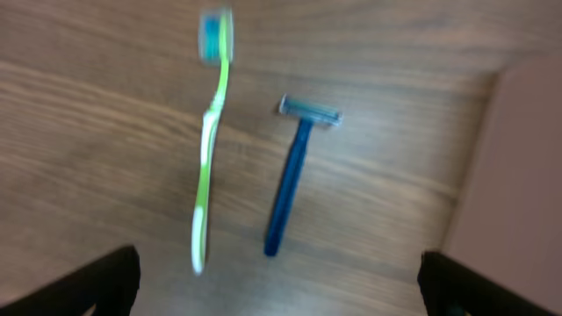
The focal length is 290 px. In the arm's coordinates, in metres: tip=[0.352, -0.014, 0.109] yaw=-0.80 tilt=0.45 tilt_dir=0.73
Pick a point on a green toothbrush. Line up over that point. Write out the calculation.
Green toothbrush: pixel (215, 27)
Going straight down, the gripper lands at: (277, 204)
Error right in the image: about -0.044 m
Error up in the image: about 0.125 m
Image right, in the arm's axes = (cos(yaw), sin(yaw)) = (cos(-0.80), sin(-0.80)) = (0.697, -0.717)
Image up, in the arm's axes = (-sin(yaw), cos(yaw)) = (0.717, 0.697)
Move = error right * image right + error up * image up = -0.044 * (0.697, -0.717) + 0.125 * (0.717, 0.697) = (0.059, 0.119) m
Target = tip + move = (0.352, -0.014) + (0.059, 0.119) = (0.411, 0.105) m
Distance to move = sqrt(0.059^2 + 0.119^2) = 0.133 m
Lined up to begin with (within 0.02 m)? 0.133 >= 0.02, so no
